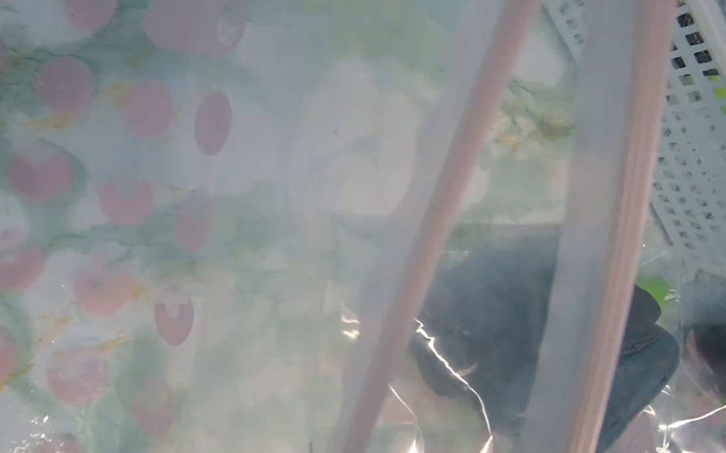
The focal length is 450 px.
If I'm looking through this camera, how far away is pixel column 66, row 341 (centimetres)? 19.9cm.
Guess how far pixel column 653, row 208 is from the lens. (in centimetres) 38.4cm.
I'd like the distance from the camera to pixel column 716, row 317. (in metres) 0.396m.
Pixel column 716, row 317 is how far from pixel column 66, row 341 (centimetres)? 46.4cm.
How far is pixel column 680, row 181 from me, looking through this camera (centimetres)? 33.8cm.
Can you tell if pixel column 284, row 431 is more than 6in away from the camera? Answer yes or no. Yes.
